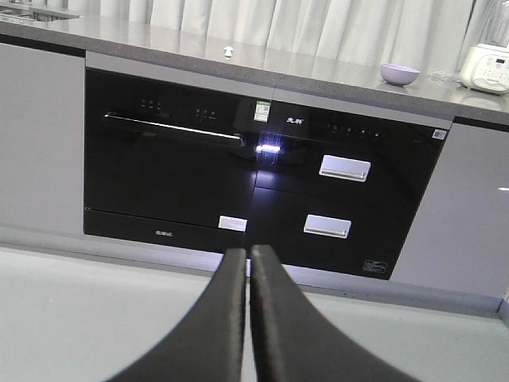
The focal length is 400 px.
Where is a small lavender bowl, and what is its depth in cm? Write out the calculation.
Location: (399, 73)
Opposite edges: (380, 72), (416, 78)
Apparent span = sqrt((416 - 380)^2 + (78 - 72)^2) = 36 px
True span: about 11.6 cm
Distance = focal length * true span / apparent span = 400 * 11.6 / 36 = 128.9 cm
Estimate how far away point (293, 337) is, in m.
0.072
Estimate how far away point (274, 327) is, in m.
0.076
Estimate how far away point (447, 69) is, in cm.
180.7
